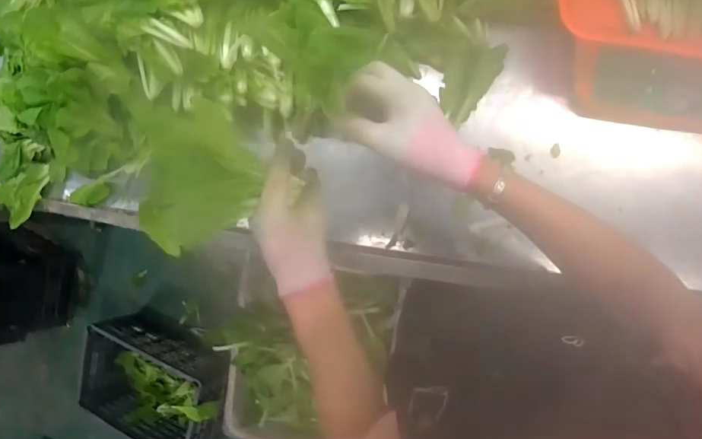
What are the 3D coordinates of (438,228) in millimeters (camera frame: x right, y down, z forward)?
(104, 11, 548)

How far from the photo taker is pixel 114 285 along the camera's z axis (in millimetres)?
1448

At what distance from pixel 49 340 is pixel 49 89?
139.3 cm

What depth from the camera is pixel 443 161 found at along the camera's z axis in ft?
1.275

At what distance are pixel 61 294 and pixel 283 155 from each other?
145.4cm

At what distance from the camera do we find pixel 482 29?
0.531 metres

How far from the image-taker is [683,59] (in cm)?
41.0

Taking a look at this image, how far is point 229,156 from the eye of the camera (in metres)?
0.421

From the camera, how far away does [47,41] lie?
0.472m

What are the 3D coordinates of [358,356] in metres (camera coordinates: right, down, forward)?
(0.009, 0.134, 0.445)

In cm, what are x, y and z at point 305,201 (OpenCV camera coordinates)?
(-4.5, -1.7, 46.1)

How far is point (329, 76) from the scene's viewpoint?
345 mm

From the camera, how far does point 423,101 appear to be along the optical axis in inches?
15.68

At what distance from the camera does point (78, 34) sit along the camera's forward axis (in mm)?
494

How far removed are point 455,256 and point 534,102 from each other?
21.3cm

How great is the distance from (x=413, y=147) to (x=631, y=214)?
0.307 meters

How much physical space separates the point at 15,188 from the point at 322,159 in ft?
1.729
